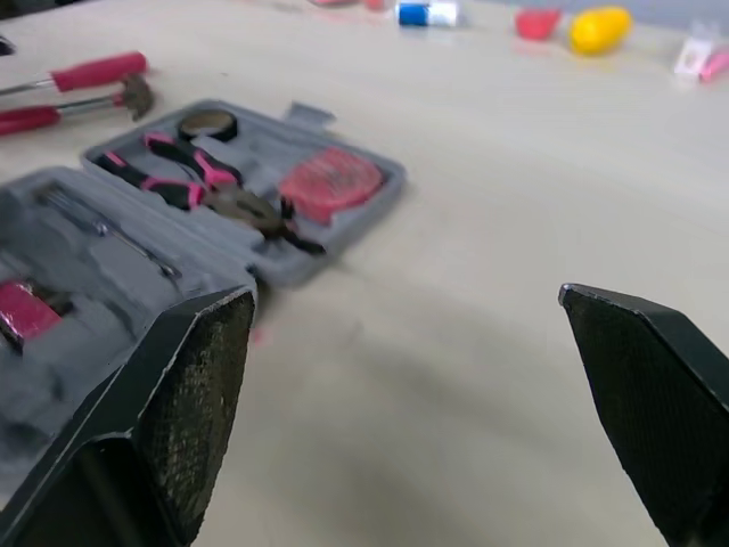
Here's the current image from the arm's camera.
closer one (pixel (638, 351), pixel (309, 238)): Pixel (638, 351).
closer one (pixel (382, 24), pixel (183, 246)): Pixel (183, 246).
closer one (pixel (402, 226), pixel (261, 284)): Pixel (261, 284).
